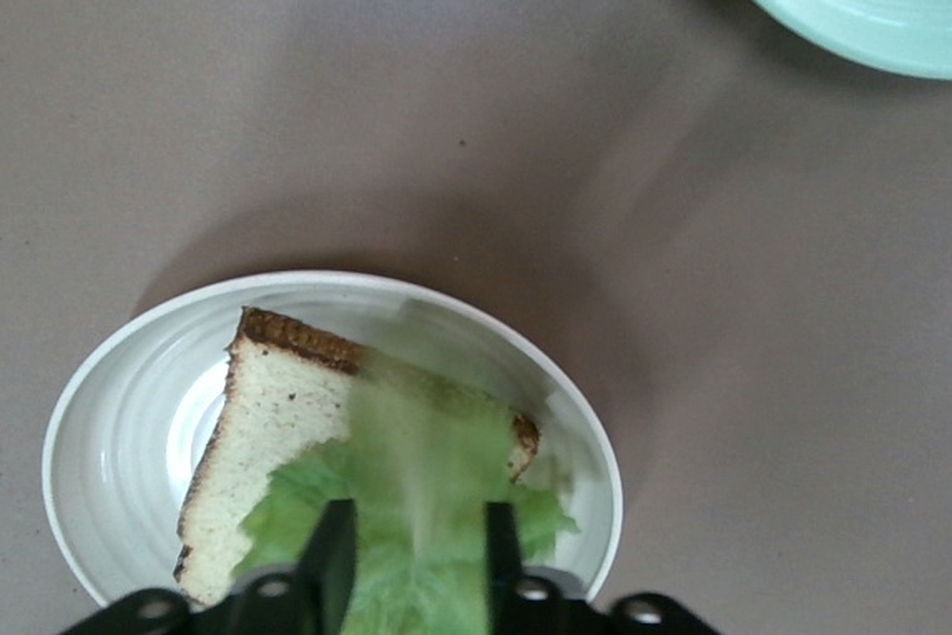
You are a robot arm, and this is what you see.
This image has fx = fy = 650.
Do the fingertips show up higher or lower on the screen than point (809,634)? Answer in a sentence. In the image, the fingertips appear higher than point (809,634).
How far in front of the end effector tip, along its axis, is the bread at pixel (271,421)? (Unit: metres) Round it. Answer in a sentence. In the gripper's forward direction, the gap from the tips to the bread at pixel (271,421) measures 0.05 m.
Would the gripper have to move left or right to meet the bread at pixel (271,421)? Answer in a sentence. With respect to the fingers, the bread at pixel (271,421) is located on the left.
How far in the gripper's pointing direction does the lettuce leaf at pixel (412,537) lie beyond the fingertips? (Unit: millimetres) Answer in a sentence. Looking down the gripper's axis, the fingertips are behind the lettuce leaf at pixel (412,537) by 17 mm.
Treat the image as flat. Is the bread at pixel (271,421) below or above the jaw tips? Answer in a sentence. The bread at pixel (271,421) appears above the jaw tips in the image.
